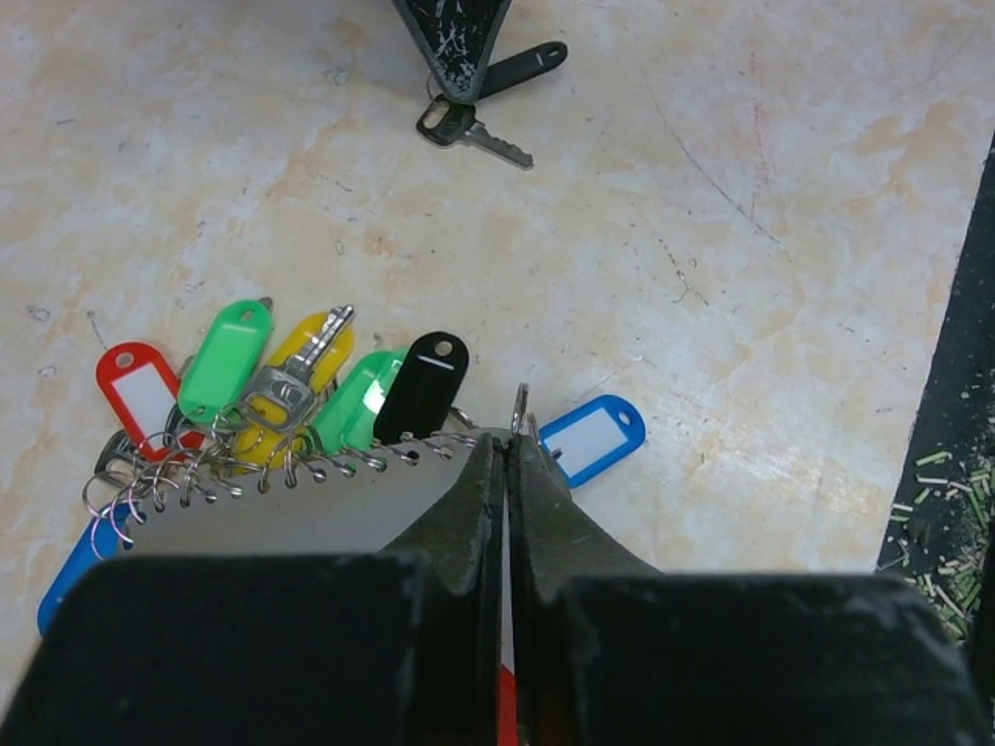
what is distance of the grey plate at (311,502) to the camera
Reply in plain English.
About 6.9 inches.
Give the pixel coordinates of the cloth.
I don't see any cloth in this image.
Give the pixel coordinates of a blue tag.
(590,440)
